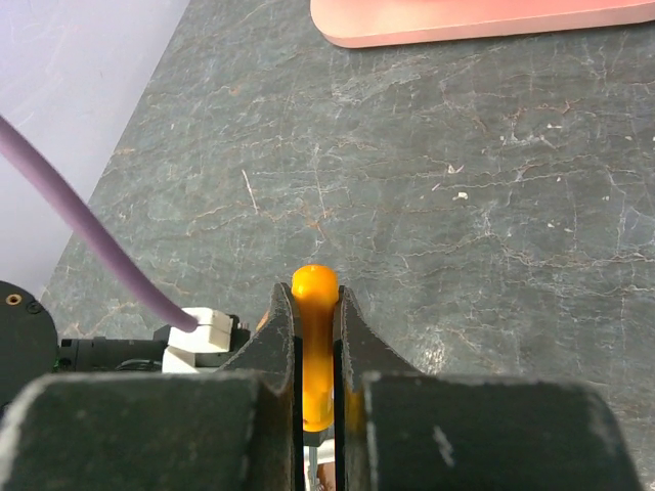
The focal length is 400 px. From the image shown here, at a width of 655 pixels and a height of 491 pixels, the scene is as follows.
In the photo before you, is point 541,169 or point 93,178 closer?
point 541,169

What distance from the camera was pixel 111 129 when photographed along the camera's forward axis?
2.347 feet

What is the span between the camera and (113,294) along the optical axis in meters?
0.521

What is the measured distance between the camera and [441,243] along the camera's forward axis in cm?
29.4

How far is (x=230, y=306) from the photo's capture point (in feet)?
1.289

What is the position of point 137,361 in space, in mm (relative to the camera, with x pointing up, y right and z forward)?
(-65, -106, 224)

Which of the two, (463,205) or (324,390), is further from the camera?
(463,205)

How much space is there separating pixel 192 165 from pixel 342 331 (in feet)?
1.512

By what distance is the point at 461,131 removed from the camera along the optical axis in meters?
0.316

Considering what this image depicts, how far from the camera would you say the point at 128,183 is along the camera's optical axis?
59.7 centimetres

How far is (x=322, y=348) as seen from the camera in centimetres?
13.5

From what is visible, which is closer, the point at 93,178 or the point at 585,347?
the point at 585,347

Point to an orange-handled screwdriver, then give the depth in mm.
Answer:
[314, 286], 125 mm

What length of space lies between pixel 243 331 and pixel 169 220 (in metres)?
0.312

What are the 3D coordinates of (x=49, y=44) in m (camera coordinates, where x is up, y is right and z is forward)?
(0.318, -0.435, 0.623)

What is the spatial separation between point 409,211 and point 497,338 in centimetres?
11.6

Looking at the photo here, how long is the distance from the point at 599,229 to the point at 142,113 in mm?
654

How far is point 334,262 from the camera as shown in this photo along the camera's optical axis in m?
0.342
